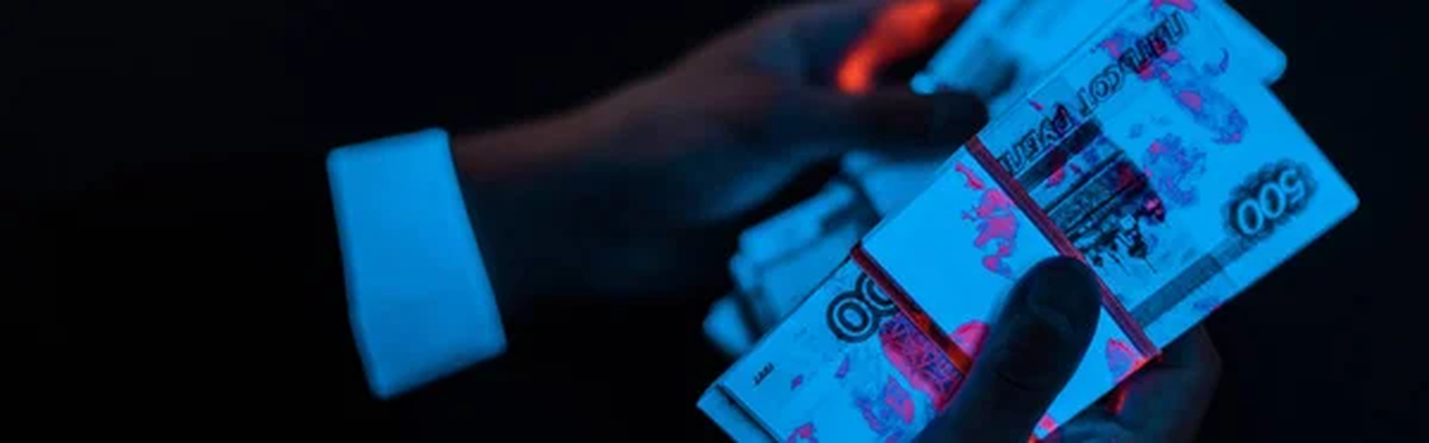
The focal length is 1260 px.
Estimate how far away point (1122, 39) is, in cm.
33.4
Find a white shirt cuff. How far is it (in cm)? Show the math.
Position in the image: (410, 263)
Edges: (387, 139), (434, 377)
Span in the image = √((434 - 387)² + (377 - 139)²) = 243 px
Actual span ≈ 7.2 cm
Distance from the camera = focal length · actual span / span in the image = 1260 · 7.2 / 243 = 37.3 cm
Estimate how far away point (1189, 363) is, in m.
0.36
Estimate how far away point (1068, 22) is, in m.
0.36
